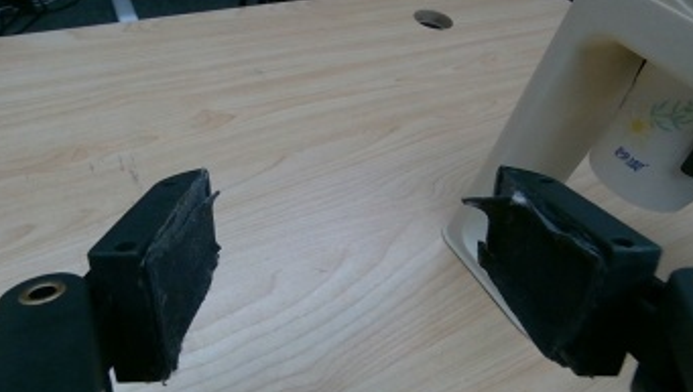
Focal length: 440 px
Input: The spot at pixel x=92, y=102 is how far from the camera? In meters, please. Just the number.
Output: 0.358
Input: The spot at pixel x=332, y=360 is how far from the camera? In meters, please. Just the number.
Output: 0.249
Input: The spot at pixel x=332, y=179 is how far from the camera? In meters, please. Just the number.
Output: 0.346
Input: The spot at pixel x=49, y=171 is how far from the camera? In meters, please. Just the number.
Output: 0.304
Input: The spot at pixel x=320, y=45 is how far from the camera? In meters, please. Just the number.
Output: 0.474
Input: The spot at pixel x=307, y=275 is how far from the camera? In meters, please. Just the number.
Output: 0.284
